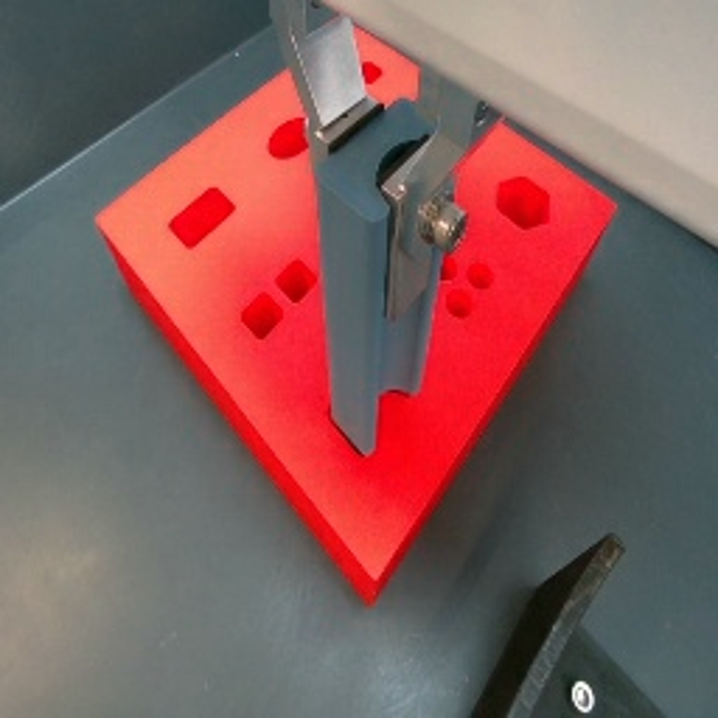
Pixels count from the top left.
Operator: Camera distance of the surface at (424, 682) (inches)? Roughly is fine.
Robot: ~8 inches
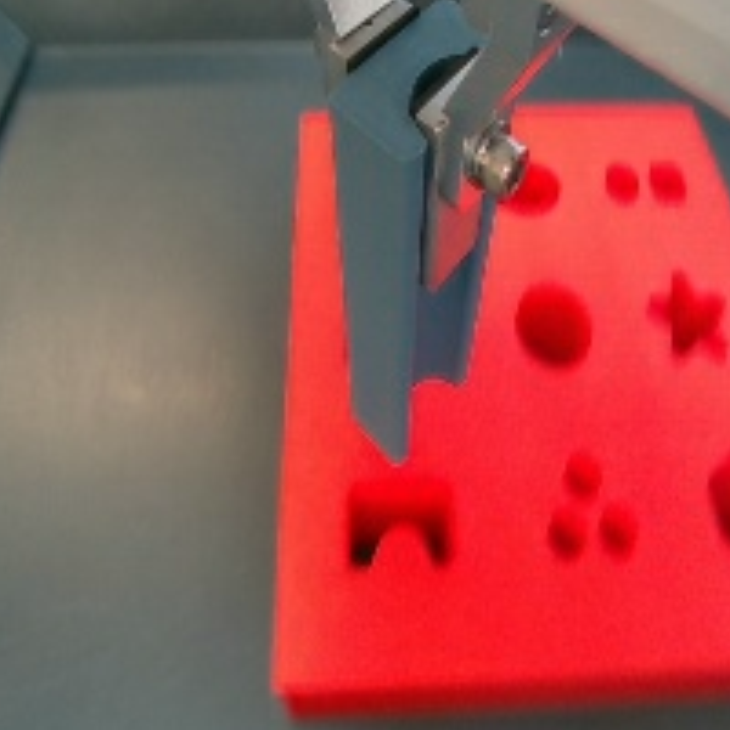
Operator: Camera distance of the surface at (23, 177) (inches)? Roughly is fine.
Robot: ~15 inches
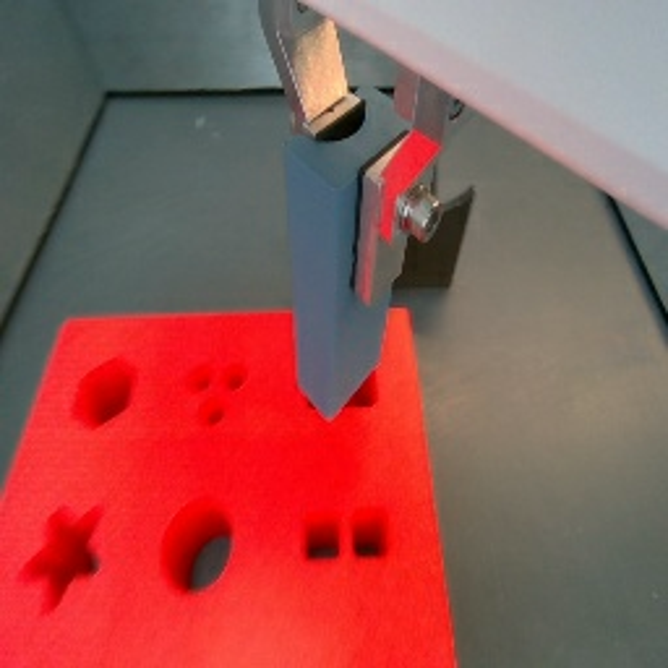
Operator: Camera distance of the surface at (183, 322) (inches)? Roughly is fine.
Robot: ~10 inches
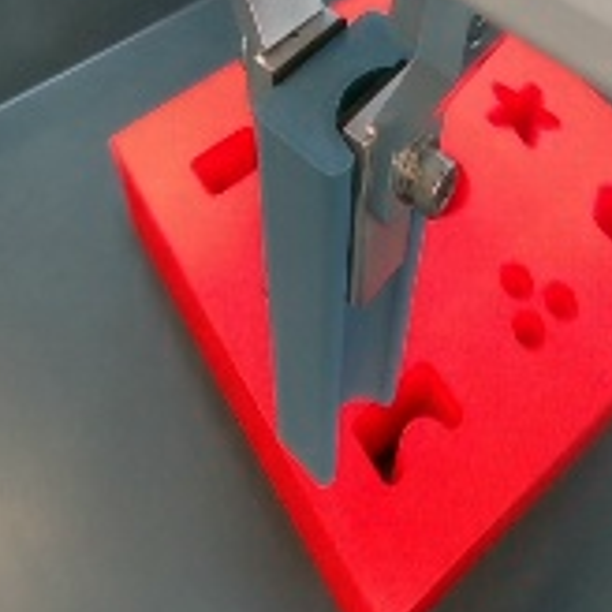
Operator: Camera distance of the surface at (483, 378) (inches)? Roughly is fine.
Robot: ~9 inches
